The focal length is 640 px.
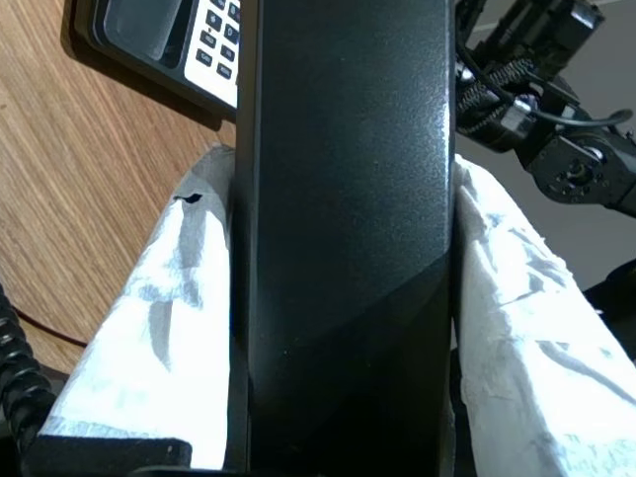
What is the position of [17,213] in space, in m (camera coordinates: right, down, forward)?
(-0.147, -0.012, 0.304)

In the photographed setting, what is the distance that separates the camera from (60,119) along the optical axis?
33.3 cm

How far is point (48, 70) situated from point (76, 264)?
0.104 metres

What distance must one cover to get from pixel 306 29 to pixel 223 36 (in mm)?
337

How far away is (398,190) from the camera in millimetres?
94

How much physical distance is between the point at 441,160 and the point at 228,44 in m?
0.349

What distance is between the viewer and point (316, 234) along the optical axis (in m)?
0.094

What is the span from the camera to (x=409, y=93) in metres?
0.094

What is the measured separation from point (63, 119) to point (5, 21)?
0.187 ft

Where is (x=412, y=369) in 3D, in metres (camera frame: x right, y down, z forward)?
(0.014, 0.019, 0.094)

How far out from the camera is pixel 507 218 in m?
0.092

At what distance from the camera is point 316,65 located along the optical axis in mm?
94

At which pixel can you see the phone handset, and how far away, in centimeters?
(350, 136), 9.4 centimeters

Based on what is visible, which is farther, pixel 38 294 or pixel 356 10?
pixel 38 294

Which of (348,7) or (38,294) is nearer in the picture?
(348,7)

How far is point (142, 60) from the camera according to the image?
35.4cm

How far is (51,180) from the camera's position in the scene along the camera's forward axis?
32.5 cm
